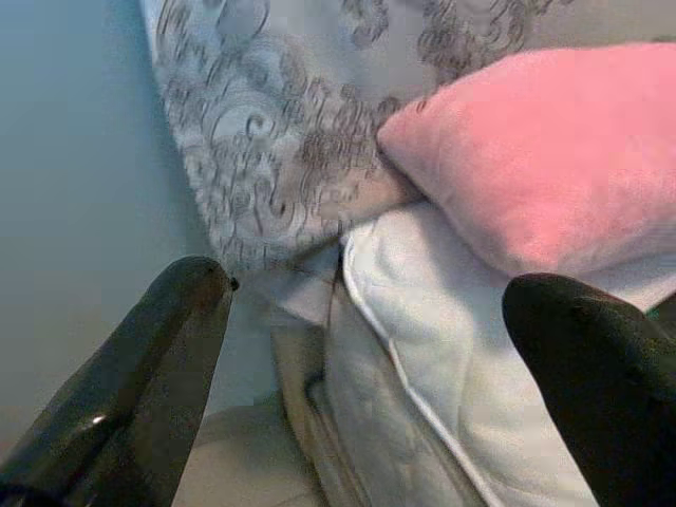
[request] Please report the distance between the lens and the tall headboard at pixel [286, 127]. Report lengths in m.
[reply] The camera is 0.40 m from the tall headboard at pixel [286, 127].
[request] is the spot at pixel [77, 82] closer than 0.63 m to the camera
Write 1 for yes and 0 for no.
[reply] 1
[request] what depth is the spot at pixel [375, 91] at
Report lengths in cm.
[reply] Approximately 44 cm.
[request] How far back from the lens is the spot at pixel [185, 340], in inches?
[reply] It's 3 in away.
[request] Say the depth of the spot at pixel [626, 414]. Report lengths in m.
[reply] 0.07 m, roughly.
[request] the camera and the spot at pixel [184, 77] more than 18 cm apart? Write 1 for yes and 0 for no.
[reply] 1
